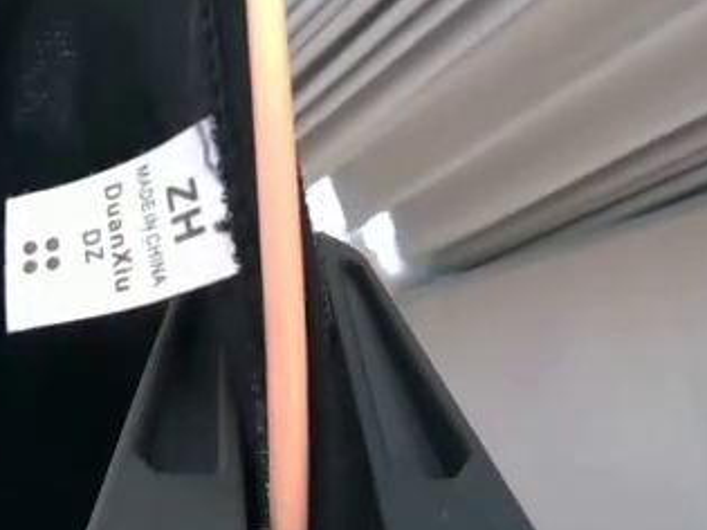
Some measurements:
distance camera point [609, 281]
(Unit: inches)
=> ~53.3 inches.
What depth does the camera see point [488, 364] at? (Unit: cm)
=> ~143.9 centimeters.
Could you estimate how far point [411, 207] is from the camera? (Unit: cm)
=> ~153.5 centimeters.
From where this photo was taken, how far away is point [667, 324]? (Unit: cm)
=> ~125.8 centimeters.
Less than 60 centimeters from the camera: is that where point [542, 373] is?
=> Nope.
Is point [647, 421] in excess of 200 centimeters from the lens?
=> Nope.
